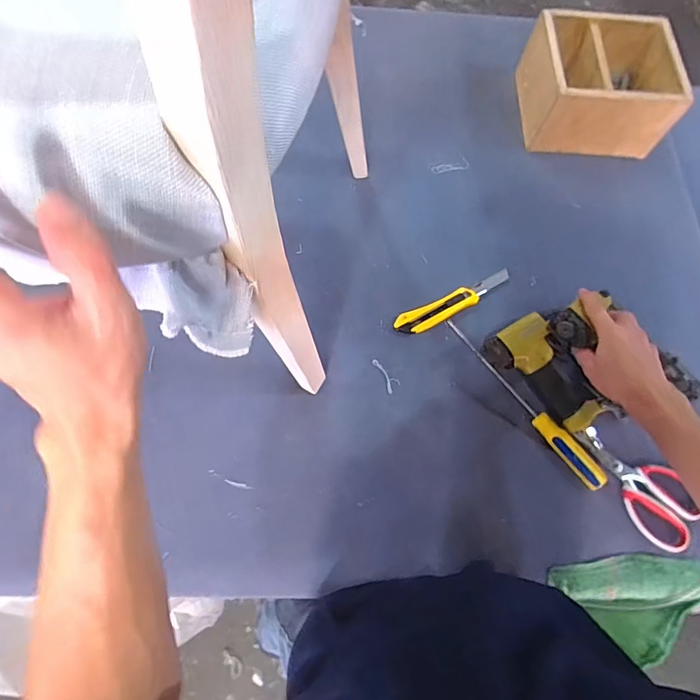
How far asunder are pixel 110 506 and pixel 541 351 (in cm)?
58.0

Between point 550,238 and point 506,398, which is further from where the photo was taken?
point 550,238

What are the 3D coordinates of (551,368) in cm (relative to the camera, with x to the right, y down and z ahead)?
(28.9, 2.5, 66.3)

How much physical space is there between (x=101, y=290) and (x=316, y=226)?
551 millimetres

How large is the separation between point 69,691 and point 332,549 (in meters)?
0.38

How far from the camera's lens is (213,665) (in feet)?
3.90

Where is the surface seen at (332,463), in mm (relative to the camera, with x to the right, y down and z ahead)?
(-24, 153, 641)

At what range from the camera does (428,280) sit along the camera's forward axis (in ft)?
2.36

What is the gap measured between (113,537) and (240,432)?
375 millimetres

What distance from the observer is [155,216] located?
26.9 cm

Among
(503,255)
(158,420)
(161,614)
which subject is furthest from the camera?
(503,255)

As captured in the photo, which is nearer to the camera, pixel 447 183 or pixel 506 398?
pixel 506 398

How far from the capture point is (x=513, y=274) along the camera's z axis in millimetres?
736

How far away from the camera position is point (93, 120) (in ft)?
0.77

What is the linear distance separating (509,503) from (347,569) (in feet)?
0.76

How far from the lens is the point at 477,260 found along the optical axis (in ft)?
2.45

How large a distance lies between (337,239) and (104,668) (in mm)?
590

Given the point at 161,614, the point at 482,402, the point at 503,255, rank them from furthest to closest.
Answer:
1. the point at 503,255
2. the point at 482,402
3. the point at 161,614

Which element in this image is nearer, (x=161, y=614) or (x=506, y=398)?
(x=161, y=614)

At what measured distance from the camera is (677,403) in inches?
18.64

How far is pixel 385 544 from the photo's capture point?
1.993 feet

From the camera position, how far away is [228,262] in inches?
14.39

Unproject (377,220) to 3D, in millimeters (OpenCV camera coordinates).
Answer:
(45, -214, 745)
